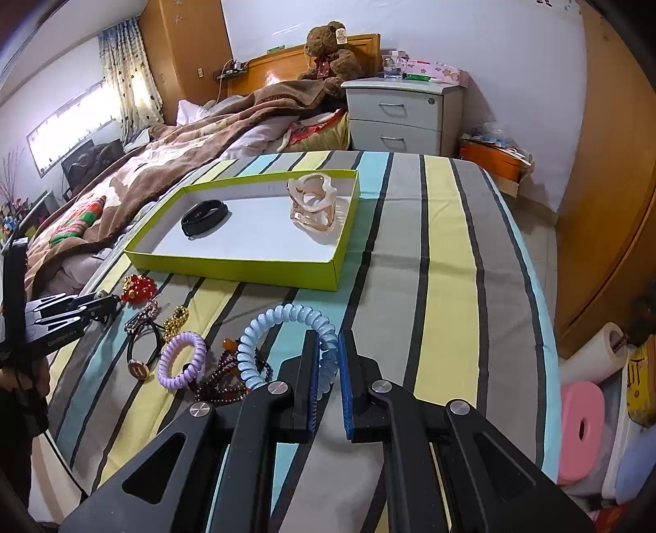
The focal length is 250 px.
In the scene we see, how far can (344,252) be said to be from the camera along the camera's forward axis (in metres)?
0.224

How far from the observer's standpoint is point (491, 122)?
0.842m

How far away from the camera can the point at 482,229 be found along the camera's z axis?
0.233m

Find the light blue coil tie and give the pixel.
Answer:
(283, 324)

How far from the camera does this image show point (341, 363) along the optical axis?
0.302 ft

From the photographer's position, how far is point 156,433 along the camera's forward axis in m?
0.132

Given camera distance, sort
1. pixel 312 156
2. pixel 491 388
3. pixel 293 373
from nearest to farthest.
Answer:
1. pixel 293 373
2. pixel 491 388
3. pixel 312 156

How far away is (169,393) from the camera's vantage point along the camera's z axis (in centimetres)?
15.7

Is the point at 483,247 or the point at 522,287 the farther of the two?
the point at 483,247

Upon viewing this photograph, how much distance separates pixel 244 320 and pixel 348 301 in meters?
0.086

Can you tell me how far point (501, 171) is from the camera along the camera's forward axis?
827 millimetres

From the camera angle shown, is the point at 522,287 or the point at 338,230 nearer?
the point at 522,287

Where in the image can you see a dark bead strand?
(229, 377)

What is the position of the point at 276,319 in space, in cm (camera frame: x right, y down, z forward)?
(-2.9, 2.5, 14.1)

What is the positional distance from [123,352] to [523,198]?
1.602m

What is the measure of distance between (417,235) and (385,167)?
168mm

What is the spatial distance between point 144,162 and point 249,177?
100.7 centimetres

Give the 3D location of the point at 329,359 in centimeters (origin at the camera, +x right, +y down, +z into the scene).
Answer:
(0.2, 4.2, 12.2)

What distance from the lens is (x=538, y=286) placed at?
0.564ft
